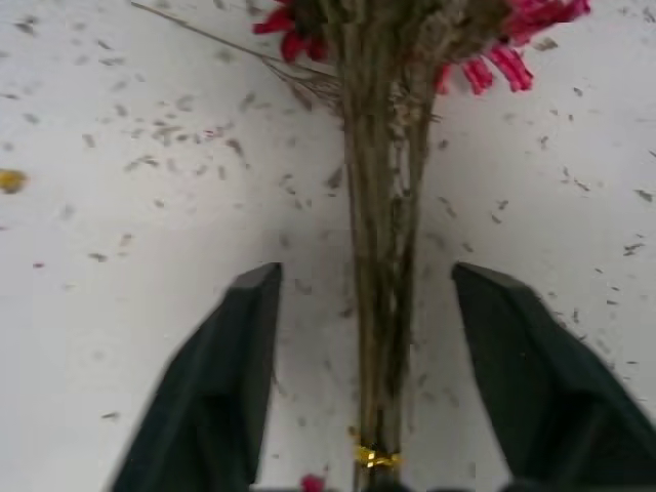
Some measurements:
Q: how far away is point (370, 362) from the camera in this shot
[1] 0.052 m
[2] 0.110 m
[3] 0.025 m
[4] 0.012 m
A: 2
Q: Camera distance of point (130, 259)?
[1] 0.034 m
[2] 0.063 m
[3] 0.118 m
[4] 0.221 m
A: 3
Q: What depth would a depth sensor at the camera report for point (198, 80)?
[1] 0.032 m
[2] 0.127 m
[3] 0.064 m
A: 2
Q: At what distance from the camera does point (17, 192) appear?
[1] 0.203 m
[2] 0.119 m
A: 2
